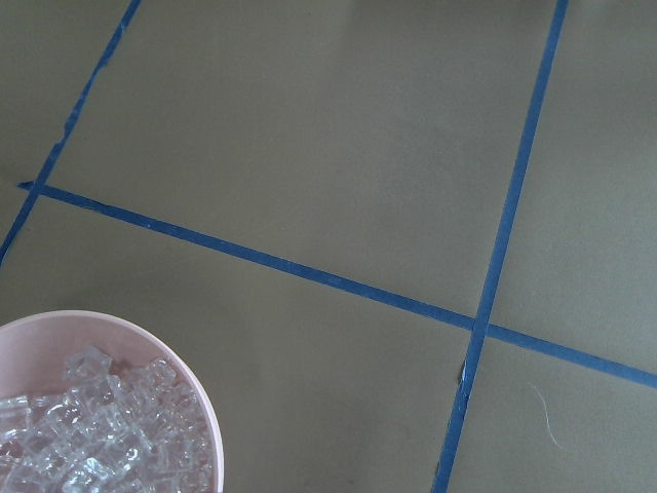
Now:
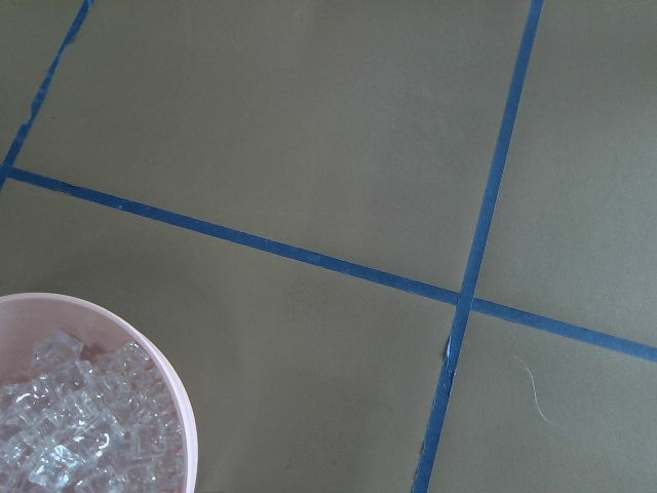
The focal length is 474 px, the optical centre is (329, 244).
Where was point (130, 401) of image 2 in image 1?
[158, 416]
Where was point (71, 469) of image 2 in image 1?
[102, 482]
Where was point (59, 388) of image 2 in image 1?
[89, 402]
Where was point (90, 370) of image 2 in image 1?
[119, 384]
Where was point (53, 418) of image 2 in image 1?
[85, 431]
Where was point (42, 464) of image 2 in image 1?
[75, 476]
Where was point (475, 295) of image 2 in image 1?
[490, 321]
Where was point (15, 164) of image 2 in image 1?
[48, 182]
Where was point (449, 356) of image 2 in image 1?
[464, 380]
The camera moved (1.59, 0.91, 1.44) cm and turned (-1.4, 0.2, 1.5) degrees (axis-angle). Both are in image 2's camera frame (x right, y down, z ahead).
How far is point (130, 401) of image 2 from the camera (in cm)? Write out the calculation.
In image 1: (158, 416)
Lens distortion: small
Without the rotation = (158, 416) rotated by (1.4, -0.2, -1.5) degrees = (162, 408)
Parallax in x = 162 - 130 = 32 px
Pixels from centre = 162 - 329 = -167 px
Depth = (focal length * move right - pixels from centre * move ahead) / parallax = (474 * 1.59 - (-167) * 1.44) / 32 = (753.66 - (-240.48)) / 32 = 994.14 / 32 = 31.1 cm
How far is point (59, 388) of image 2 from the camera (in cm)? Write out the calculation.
In image 1: (89, 402)
Lens distortion: small
Without the rotation = (89, 402) rotated by (1.4, -0.2, -1.5) degrees = (93, 396)
Parallax in x = 93 - 59 = 34 px
Pixels from centre = 93 - 329 = -236 px
Depth = (focal length * move right - pixels from centre * move ahead) / parallax = (474 * 1.59 - (-236) * 1.44) / 34 = (753.66 - (-339.84)) / 34 = 1093.5 / 34 = 32.2 cm
